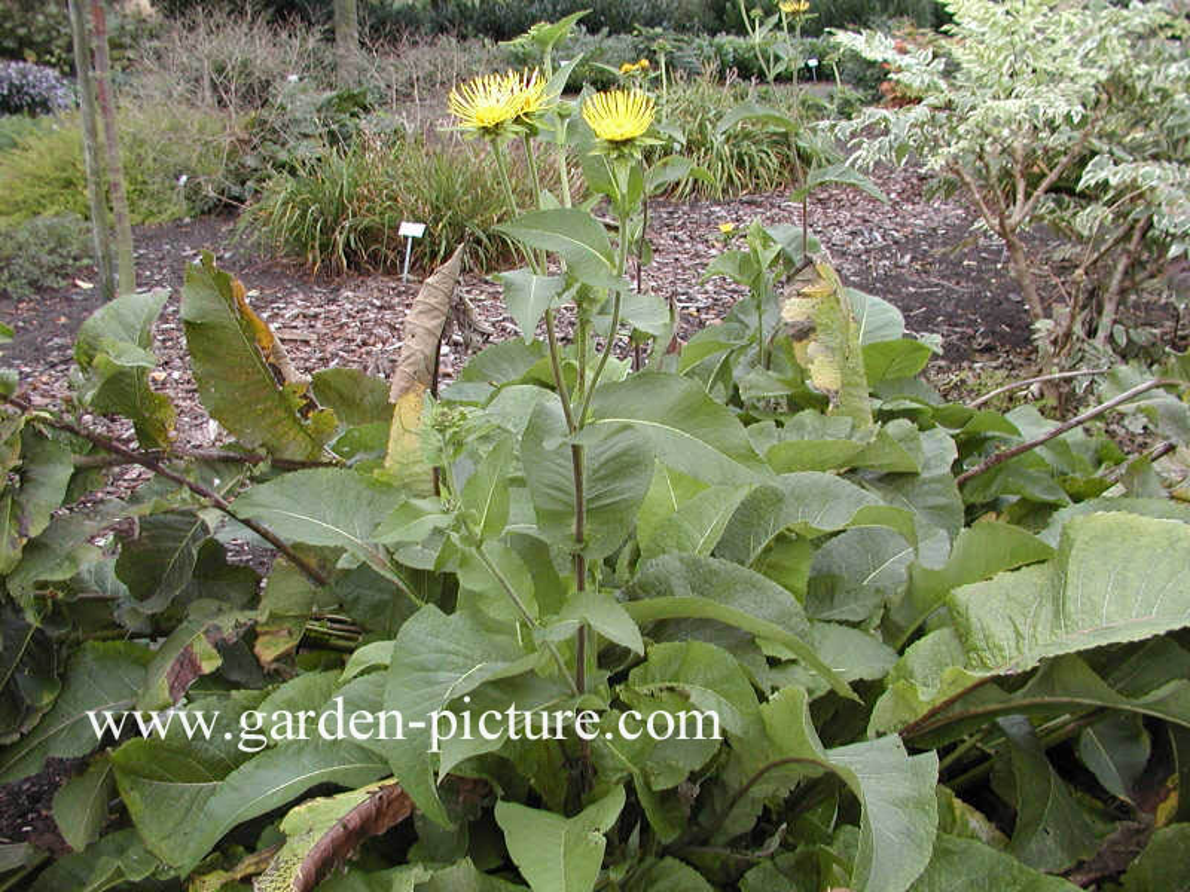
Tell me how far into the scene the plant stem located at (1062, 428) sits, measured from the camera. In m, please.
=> around 1.79m
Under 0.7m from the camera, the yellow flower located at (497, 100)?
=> nope
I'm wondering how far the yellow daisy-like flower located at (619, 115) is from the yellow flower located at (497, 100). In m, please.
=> around 0.12m
